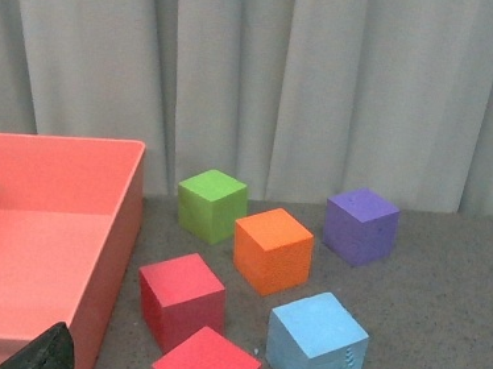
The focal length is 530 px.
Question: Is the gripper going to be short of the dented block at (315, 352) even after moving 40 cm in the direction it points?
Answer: no

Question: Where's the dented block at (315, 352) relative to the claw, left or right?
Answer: right

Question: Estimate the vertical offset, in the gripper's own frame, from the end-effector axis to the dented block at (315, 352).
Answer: down 20.7 cm

